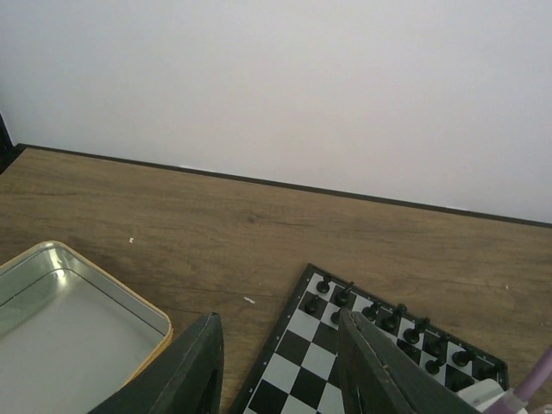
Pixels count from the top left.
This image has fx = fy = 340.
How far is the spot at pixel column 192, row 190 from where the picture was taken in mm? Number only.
561
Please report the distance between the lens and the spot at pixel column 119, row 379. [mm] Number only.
338
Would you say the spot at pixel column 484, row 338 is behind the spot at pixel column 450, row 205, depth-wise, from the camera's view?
no
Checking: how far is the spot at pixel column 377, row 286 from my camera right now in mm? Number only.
493
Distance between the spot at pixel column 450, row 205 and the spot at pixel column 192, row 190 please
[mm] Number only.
525
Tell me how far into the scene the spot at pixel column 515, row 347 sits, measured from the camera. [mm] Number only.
465
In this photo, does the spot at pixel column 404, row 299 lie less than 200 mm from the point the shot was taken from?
no
